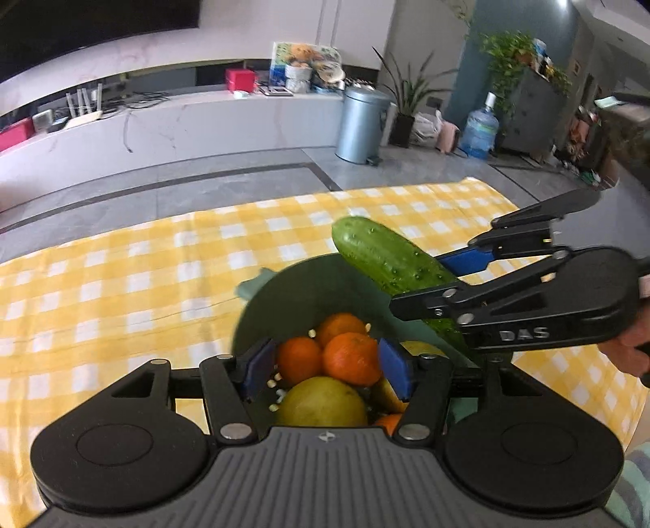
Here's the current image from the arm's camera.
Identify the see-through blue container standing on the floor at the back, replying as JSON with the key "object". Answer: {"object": "water bottle"}
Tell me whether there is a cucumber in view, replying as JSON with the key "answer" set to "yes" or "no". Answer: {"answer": "yes"}
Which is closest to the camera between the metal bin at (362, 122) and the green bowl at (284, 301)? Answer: green bowl
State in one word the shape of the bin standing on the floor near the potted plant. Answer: Cylindrical
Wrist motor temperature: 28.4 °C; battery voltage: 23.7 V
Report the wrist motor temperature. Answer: 28.4 °C
